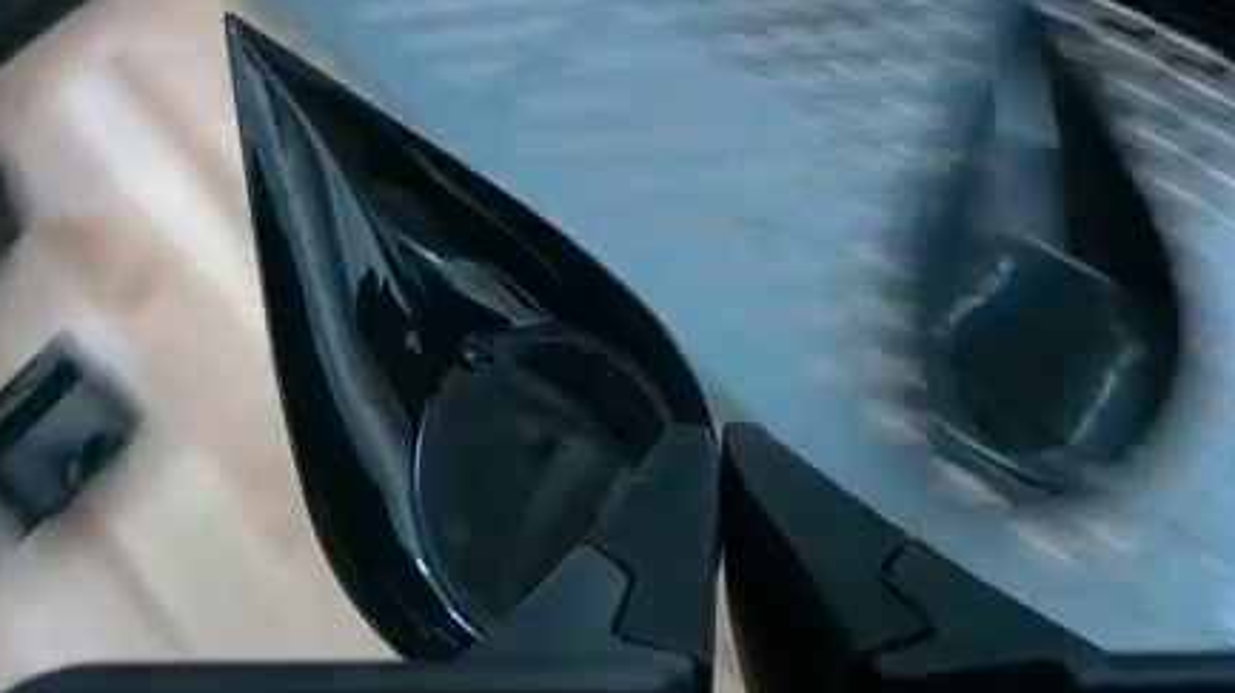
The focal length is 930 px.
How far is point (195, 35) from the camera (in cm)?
46.2
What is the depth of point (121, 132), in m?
0.442
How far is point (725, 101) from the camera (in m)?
0.202
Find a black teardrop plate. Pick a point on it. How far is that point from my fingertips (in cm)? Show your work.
Where the fingertips would meet: pixel (738, 472), depth: about 10.9 cm
Black teardrop plate: pixel (1048, 292), depth: about 16.4 cm
Forward = object depth - fingertip depth = 16.4 - 10.9 = 5.5 cm
Right of the fingertips: about 6.1 cm
Down from the fingertips: about -2.2 cm
Distance = sqrt(forward^2 + right^2 + down^2) = sqrt(5.5^2 + 6.1^2 + (-2.2)^2) = 8.5 cm
